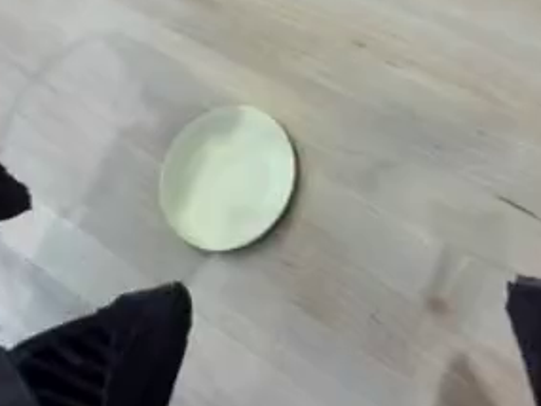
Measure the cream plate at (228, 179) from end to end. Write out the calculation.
Real size ≈ 11.5 cm
Edges: (176, 230), (280, 126)
Size in the image = √((280 − 176)² + (230 − 126)²) = 147 px
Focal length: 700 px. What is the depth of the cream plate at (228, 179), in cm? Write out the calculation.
Depth = focal length × real size / size in the image = 700 × 11.5 / 147 = 54.8 cm
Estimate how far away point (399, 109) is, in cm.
50.3
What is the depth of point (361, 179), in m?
0.502
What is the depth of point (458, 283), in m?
0.463
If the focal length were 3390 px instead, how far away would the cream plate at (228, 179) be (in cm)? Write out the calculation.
Depth = focal length × real size / size in the image = 3390 × 11.5 / 147 = 265.2 cm
